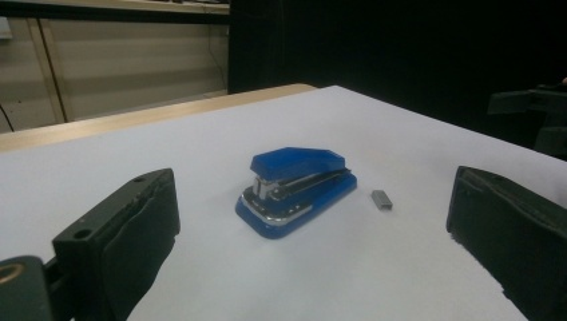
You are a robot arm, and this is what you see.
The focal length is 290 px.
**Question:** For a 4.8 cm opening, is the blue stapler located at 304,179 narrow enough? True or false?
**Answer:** false

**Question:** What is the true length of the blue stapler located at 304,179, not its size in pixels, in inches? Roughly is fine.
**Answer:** approx. 4 in

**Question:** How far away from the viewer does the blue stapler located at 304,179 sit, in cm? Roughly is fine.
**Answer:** approx. 27 cm

